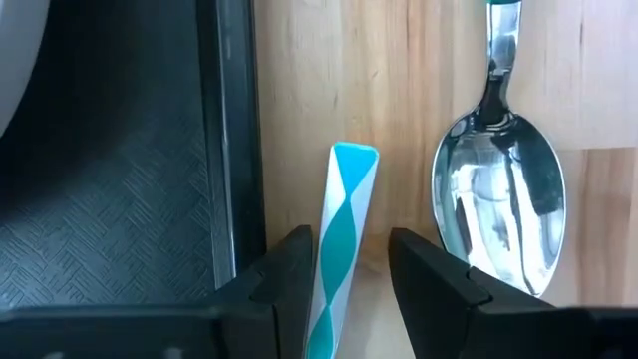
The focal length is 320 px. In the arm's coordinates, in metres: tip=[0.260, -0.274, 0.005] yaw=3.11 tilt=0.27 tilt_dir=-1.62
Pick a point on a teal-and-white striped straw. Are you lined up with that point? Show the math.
Teal-and-white striped straw: pixel (343, 239)
Where the gripper would land: (351, 238)
Gap right in the image ≈ -0.003 m
Gap up in the image ≈ 0.002 m
Image right, in the arm's axes = (cos(yaw), sin(yaw)) = (cos(3.11), sin(3.11)) = (-1.000, 0.032)
Image up, in the arm's axes = (-sin(yaw), cos(yaw)) = (-0.032, -1.000)
Move = gap right × image right + gap up × image up = -0.003 × (-1.000, 0.032) + 0.002 × (-0.032, -1.000) = (0.003, -0.002) m
New position = tip + move = (0.260, -0.274) + (0.003, -0.002) = (0.263, -0.276) m
Distance to move = √(0.003² + (-0.002)²) = 0.004 m
Lined up (within 0.02 m)? 0.004 < 0.02, so yes
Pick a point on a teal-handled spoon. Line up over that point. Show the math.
Teal-handled spoon: pixel (499, 208)
Where the gripper would land: (351, 238)
Gap right in the image ≈ 0.045 m
Gap up in the image ≈ 0.012 m
Image right, in the arm's axes = (cos(yaw), sin(yaw)) = (cos(3.11), sin(3.11)) = (-1.000, 0.032)
Image up, in the arm's axes = (-sin(yaw), cos(yaw)) = (-0.032, -1.000)
Move = gap right × image right + gap up × image up = 0.045 × (-1.000, 0.032) + 0.012 × (-0.032, -1.000) = (-0.045, -0.011) m
New position = tip + move = (0.260, -0.274) + (-0.045, -0.011) = (0.215, -0.285) m
Distance to move = √((-0.045)² + (-0.011)²) = 0.046 m
Lined up before the move (within 0.02 m)? 0.046 ≥ 0.02, so no
